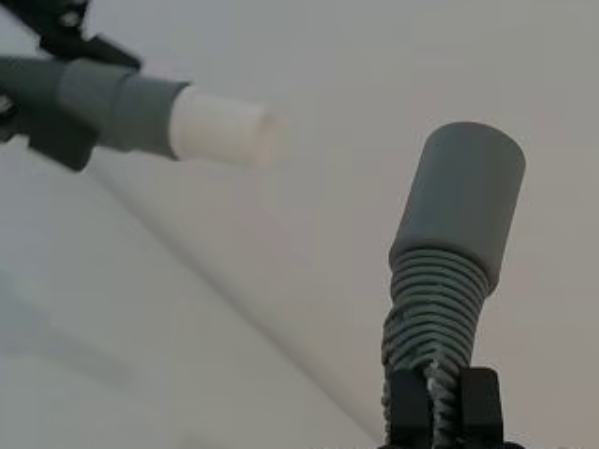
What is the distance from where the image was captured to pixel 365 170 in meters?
0.50

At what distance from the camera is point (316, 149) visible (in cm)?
52.4

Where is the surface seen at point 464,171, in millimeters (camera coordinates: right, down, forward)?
(41, -13, 183)

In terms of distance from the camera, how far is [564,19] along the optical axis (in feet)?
1.39

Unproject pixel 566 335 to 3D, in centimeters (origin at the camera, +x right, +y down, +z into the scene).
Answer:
(16.7, 6.9, 44.2)

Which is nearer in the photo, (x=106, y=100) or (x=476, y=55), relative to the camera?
(x=106, y=100)

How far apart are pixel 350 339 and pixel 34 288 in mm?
204

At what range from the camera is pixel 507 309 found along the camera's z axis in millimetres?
463

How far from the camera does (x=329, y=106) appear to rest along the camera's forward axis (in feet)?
1.69

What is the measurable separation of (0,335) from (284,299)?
0.692ft

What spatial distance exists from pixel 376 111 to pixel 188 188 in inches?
6.96

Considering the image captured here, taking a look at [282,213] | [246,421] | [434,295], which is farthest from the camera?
[282,213]

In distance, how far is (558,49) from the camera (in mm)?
425

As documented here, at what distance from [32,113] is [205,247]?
0.35 m

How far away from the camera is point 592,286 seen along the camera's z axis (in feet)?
1.41

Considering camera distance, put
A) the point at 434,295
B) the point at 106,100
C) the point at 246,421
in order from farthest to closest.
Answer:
the point at 246,421, the point at 106,100, the point at 434,295

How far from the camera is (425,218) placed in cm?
18.0

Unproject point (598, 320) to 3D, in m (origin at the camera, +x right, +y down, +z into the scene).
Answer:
(0.183, 0.058, 0.430)

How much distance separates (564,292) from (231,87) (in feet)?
0.93

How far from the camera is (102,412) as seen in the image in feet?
1.21

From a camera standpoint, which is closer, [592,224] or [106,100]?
[106,100]

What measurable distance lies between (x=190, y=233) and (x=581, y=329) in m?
0.30

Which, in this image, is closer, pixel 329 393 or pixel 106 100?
pixel 106 100
